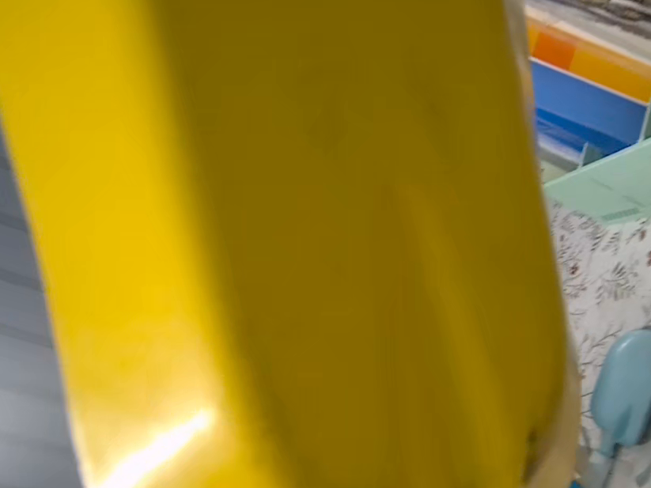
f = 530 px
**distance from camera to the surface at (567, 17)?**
35.9cm or so.

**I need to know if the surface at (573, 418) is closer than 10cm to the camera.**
yes

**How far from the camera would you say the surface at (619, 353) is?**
The depth is 40.3cm.

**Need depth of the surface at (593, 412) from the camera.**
I'd estimate 41.0cm.

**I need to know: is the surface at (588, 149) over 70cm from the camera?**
no

